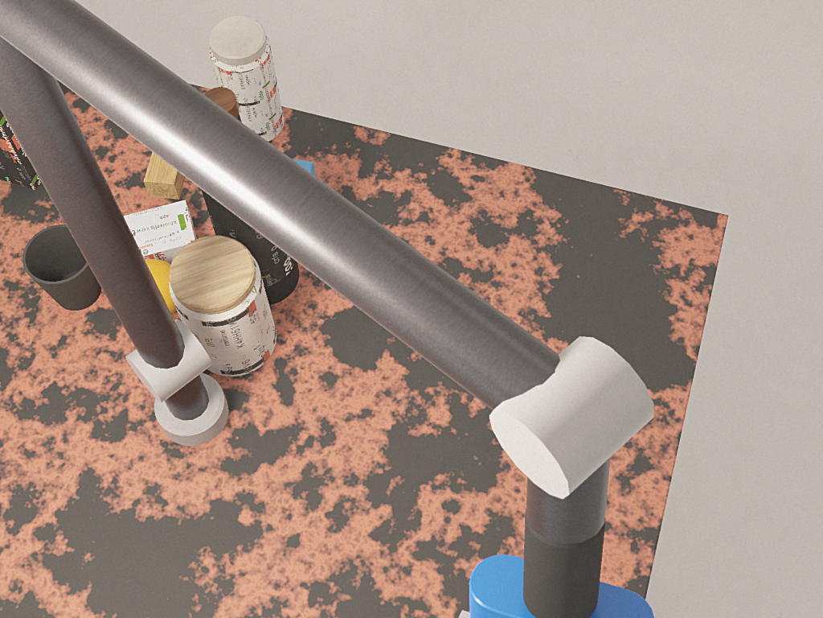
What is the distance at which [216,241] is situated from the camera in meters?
1.079

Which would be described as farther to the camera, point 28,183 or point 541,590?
point 28,183

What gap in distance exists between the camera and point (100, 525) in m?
1.098

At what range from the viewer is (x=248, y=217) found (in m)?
0.578

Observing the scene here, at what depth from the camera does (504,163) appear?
1.299m

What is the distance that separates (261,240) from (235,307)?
0.081 metres

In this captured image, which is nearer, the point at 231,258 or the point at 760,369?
the point at 231,258

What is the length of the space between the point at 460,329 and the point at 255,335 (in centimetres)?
60.9

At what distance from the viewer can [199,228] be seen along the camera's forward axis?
1263mm

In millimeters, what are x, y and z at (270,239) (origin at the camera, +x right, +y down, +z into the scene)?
(-73, -36, 580)

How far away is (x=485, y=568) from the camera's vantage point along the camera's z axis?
2.126 feet

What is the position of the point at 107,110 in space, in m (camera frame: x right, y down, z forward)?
(-0.165, -0.107, 0.603)

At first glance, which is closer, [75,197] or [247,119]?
[75,197]

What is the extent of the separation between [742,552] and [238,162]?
1.506 m

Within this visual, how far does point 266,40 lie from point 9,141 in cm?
30.1

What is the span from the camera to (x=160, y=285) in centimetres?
116.4

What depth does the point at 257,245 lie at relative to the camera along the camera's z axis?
1108 millimetres
